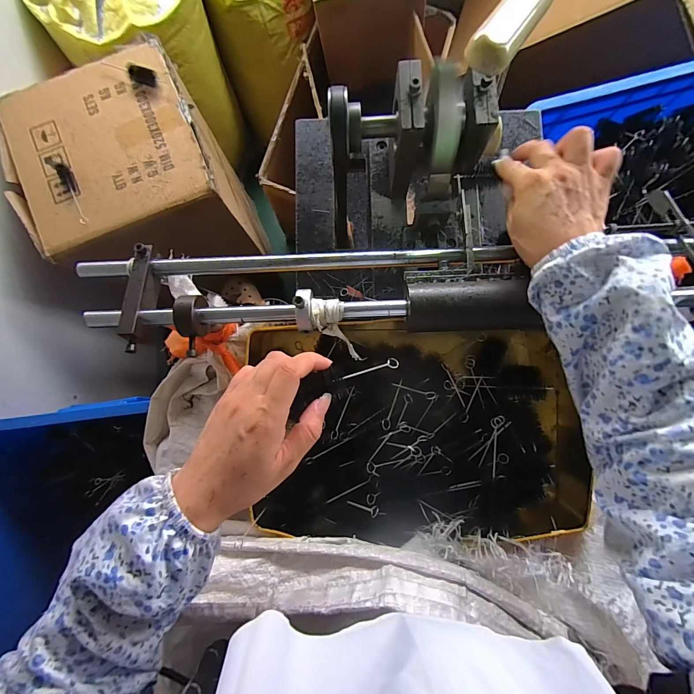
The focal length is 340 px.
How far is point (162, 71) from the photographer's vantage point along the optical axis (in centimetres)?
55.8

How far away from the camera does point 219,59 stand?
2.630ft

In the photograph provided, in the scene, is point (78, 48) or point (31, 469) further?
point (78, 48)

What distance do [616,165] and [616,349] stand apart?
153 millimetres

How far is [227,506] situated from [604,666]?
0.320 meters

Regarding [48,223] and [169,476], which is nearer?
[169,476]

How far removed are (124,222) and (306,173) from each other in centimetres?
32.5

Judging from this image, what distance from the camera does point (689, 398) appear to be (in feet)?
0.692

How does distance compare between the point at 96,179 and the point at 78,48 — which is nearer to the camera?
the point at 96,179

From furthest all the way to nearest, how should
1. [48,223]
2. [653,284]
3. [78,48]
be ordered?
[78,48] → [48,223] → [653,284]

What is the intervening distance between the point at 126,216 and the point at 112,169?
82 mm

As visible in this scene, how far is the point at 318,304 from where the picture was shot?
30.0 centimetres

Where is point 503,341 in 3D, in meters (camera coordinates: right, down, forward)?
(0.173, -0.006, 0.378)

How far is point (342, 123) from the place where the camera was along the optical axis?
1.025ft

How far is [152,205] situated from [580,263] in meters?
0.591

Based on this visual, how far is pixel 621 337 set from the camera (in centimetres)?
22.5

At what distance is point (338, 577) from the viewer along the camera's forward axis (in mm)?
295

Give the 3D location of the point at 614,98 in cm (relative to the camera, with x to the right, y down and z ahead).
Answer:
(41.8, -38.7, 53.5)

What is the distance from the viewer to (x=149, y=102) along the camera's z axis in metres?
0.564

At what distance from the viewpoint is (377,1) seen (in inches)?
25.08

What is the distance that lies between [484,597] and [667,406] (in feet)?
0.646

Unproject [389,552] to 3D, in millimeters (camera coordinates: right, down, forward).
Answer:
(37, 177, 296)

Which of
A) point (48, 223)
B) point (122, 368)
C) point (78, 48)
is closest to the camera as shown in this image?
point (48, 223)
